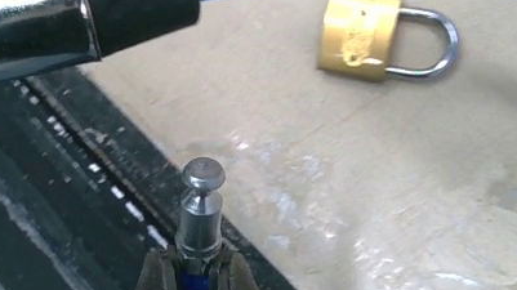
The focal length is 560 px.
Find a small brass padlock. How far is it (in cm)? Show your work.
Location: (364, 16)
Edge pixels: (323, 30), (457, 50)
Size in the image = √((457 − 323)² + (50 − 30)²) = 135 px
Real size ≈ 5.8 cm
Distance from the camera = focal length × real size / size in the image = 560 × 5.8 / 135 = 24.1 cm
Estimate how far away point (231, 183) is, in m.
0.294
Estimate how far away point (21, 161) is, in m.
0.347
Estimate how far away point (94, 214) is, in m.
0.329
